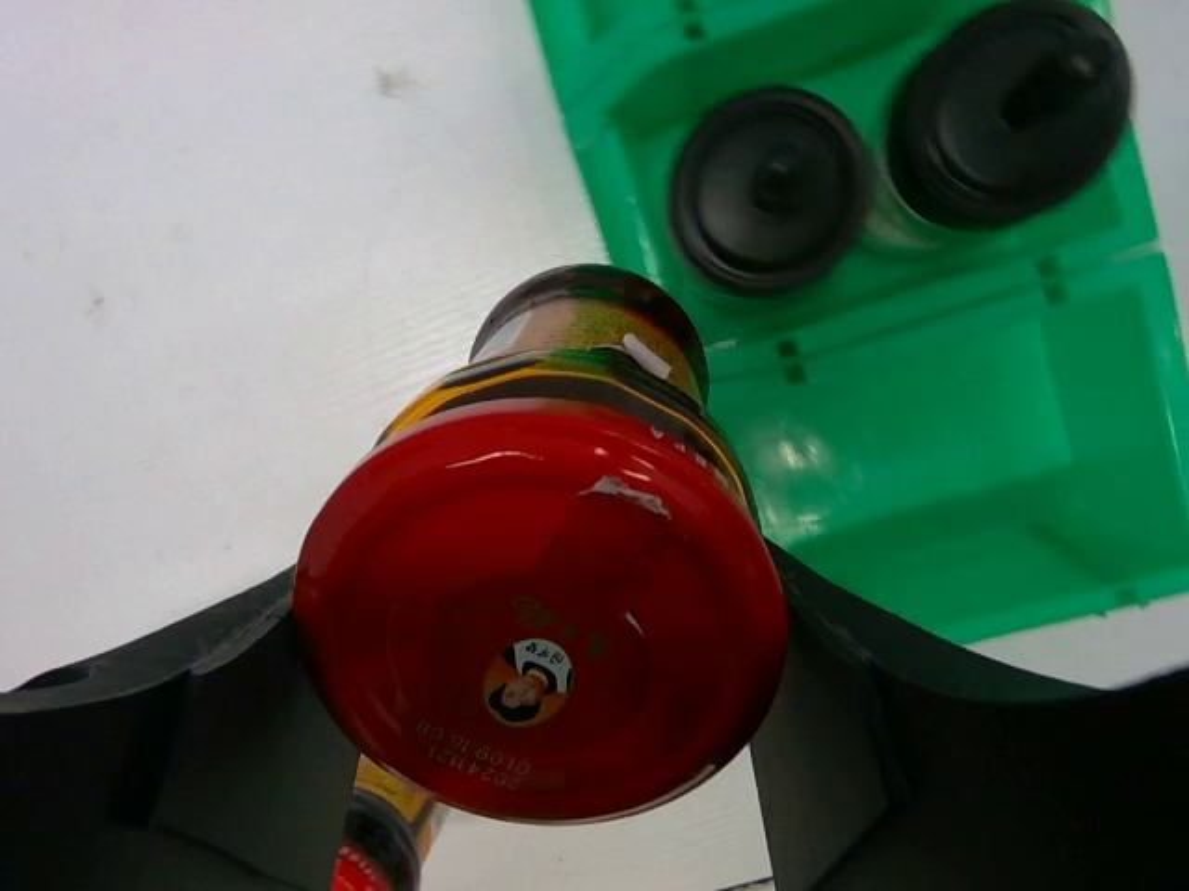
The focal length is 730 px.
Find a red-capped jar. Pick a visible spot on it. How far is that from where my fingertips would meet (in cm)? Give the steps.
Where the fingertips would meet: at (560, 540), depth ≈ 14.9 cm
Red-capped jar: at (539, 602), depth ≈ 9.2 cm
Forward = object depth − fingertip depth = 9.2 − 14.9 = -5.7 cm
Right of the fingertips ≈ -0.1 cm
Down from the fingertips ≈ 0.1 cm
Distance = √(forward² + right² + down²) = √((-5.7)² + (-0.1)² + 0.1²) = 5.7 cm
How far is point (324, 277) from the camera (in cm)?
35.4
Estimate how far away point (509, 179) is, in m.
0.334
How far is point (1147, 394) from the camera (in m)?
0.249
